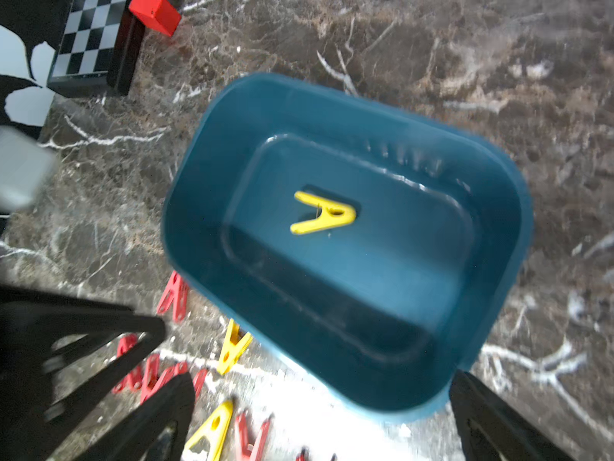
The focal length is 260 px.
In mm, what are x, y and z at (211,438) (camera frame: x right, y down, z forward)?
(-85, 173, 230)

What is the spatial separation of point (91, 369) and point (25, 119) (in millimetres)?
441

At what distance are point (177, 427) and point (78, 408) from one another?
88 millimetres

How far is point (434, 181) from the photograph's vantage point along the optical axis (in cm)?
20.0

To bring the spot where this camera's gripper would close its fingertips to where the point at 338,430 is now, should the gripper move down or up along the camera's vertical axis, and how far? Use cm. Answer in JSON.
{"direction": "down", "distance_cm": 10.0}

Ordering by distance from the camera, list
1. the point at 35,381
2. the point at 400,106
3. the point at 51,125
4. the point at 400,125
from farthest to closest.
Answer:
the point at 51,125 > the point at 400,106 > the point at 400,125 > the point at 35,381

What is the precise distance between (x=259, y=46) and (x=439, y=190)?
0.832 feet

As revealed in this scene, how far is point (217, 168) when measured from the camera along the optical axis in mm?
247

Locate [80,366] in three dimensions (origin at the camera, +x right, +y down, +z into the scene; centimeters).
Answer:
(-27.8, 15.6, 32.7)

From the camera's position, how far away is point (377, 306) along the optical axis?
0.208 m

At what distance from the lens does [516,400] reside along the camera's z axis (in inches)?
6.62

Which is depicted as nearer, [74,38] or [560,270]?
[560,270]

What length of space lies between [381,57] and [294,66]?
0.091 m

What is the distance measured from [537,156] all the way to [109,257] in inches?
18.09

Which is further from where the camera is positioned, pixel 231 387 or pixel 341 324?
pixel 231 387

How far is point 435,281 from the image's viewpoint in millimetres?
195

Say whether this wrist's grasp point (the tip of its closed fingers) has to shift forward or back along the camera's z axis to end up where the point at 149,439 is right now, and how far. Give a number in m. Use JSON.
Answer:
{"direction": "back", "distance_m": 0.022}

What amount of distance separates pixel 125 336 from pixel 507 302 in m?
0.370

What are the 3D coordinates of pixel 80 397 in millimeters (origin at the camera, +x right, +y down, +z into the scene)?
(-115, 79, 135)

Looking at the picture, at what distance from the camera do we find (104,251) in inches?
13.62

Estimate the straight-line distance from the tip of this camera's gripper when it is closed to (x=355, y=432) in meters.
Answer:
0.150

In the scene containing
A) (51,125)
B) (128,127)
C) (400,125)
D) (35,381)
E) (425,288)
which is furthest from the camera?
(51,125)

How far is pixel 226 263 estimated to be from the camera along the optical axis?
0.865 feet

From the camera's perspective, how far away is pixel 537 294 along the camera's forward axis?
17.3cm

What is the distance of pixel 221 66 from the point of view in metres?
0.323

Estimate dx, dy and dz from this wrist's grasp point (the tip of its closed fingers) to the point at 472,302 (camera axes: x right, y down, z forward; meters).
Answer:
(0.103, -0.009, 0.069)

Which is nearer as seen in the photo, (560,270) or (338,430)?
(560,270)
